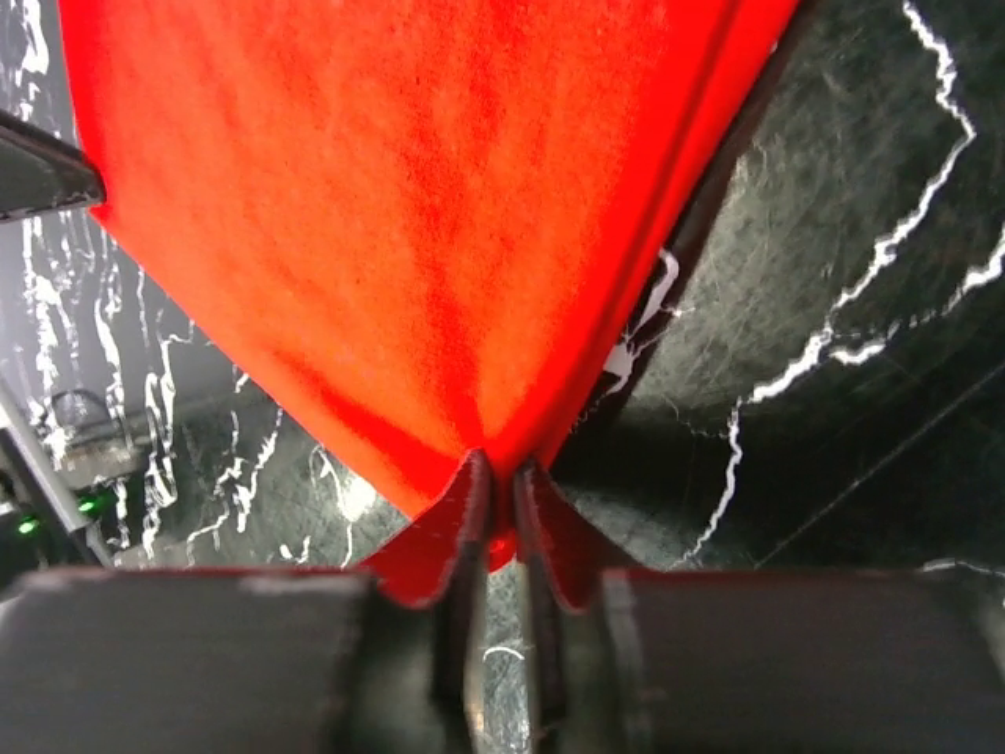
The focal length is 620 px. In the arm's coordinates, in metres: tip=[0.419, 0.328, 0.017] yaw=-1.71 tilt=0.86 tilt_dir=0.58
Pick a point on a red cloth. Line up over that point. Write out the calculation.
Red cloth: at (410, 204)
Spot straight below the gripper: (501, 463)
Error right in the image ≈ -0.025 m
Error up in the image ≈ 0.061 m
Image right, in the arm's axes = (cos(yaw), sin(yaw)) = (cos(-1.71), sin(-1.71)) = (-0.139, -0.990)
Image up, in the arm's axes = (-sin(yaw), cos(yaw)) = (0.990, -0.139)
Move = error right × image right + error up × image up = -0.025 × (-0.139, -0.990) + 0.061 × (0.990, -0.139) = (0.064, 0.016) m
Target = tip + move = (0.419, 0.328) + (0.064, 0.016) = (0.483, 0.344) m
Distance to move = √(0.064² + 0.016²) = 0.066 m
Already lined up (within 0.02 m)? 0.066 ≥ 0.02, so no
